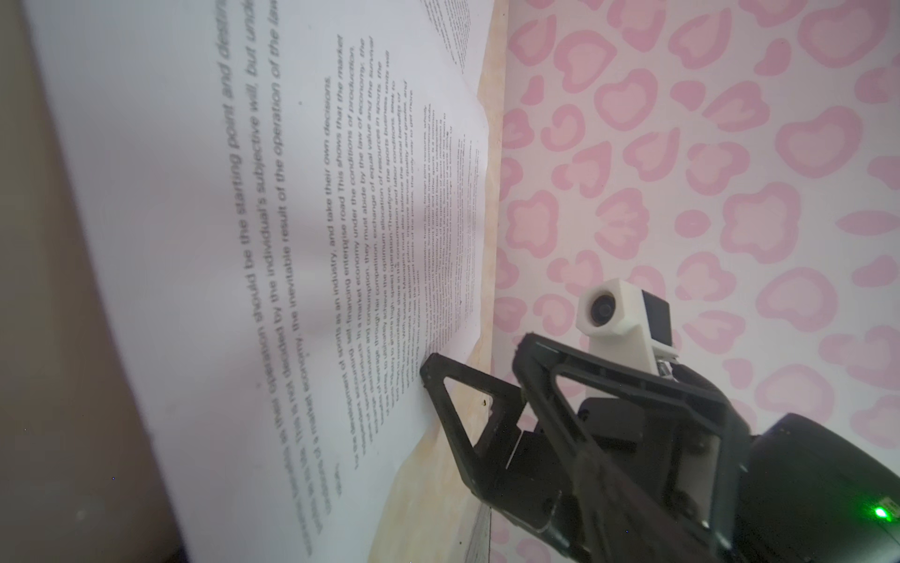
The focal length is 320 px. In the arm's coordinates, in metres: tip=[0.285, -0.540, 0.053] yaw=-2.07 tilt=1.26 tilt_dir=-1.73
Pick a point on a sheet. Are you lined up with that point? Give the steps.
Sheet: pixel (273, 135)
Going straight down, the gripper lands at: (323, 437)
Offset right in the picture ≈ -0.013 m
Offset up in the picture ≈ 0.086 m
Picture right, in the arm's axes = (cos(yaw), sin(yaw)) = (cos(-2.07), sin(-2.07)) = (-0.479, -0.878)
Picture up, in the arm's axes = (-sin(yaw), cos(yaw)) = (0.878, -0.479)
Move = offset right × picture right + offset up × picture up = -0.013 × (-0.479, -0.878) + 0.086 × (0.878, -0.479) = (0.082, -0.030) m
Target = tip + move = (0.285, -0.540) + (0.082, -0.030) = (0.367, -0.570) m
Distance to move = √(0.082² + (-0.030)²) = 0.087 m
Lined up (within 0.02 m)? 0.087 ≥ 0.02, so no
